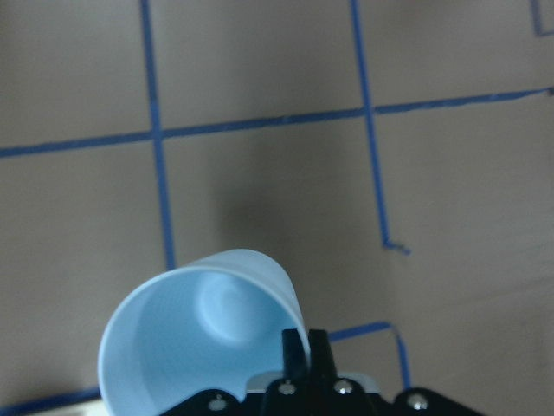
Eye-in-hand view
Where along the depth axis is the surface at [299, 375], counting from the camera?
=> That's 12.2 cm.
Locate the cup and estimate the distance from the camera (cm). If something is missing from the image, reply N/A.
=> [195, 333], 20.3 cm
